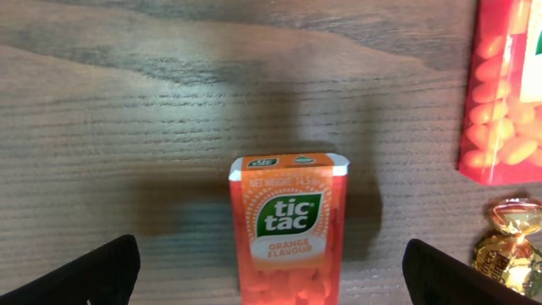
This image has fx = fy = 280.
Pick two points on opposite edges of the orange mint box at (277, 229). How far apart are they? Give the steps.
Physical span ≈ 3.6 cm
Endpoints: (235, 229), (342, 229)
Apparent span = 342 − 235 = 107 px
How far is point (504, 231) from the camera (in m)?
0.106
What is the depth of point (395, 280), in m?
0.115
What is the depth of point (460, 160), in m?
0.100
